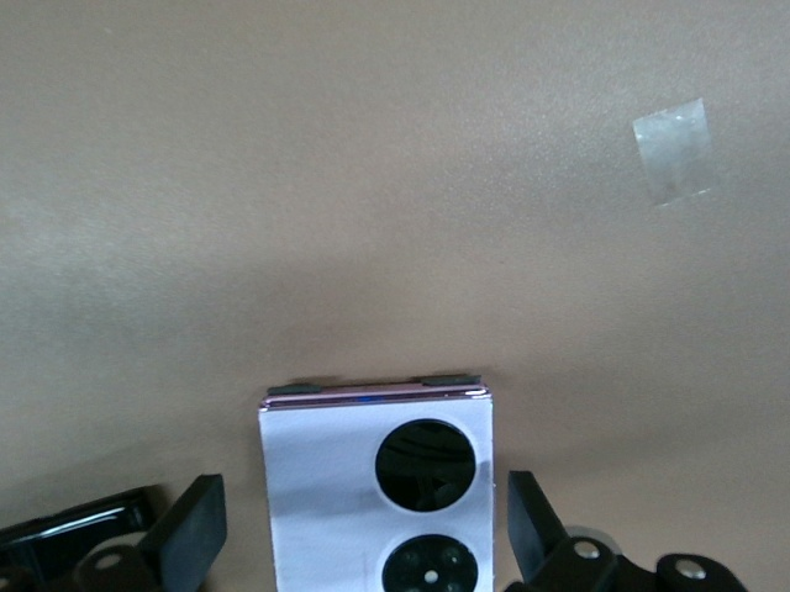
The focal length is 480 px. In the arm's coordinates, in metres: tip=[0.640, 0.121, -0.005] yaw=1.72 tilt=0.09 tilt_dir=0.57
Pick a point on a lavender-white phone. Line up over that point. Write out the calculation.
Lavender-white phone: pixel (377, 493)
Where the gripper would land: (368, 482)
Offset right in the image: about 0.003 m
Offset up in the image: about 0.002 m
Image right, in the arm's axes = (cos(yaw), sin(yaw)) = (cos(1.72), sin(1.72)) = (-0.149, 0.989)
Image up, in the arm's axes = (-sin(yaw), cos(yaw)) = (-0.989, -0.149)
Move = offset right * image right + offset up * image up = 0.003 * (-0.149, 0.989) + 0.002 * (-0.989, -0.149) = (-0.002, 0.003) m
Target = tip + move = (0.640, 0.121) + (-0.002, 0.003) = (0.638, 0.124) m
Distance to move = sqrt((-0.002)^2 + 0.003^2) = 0.004 m
Lined up already (within 0.02 m)? 0.004 < 0.02, so yes
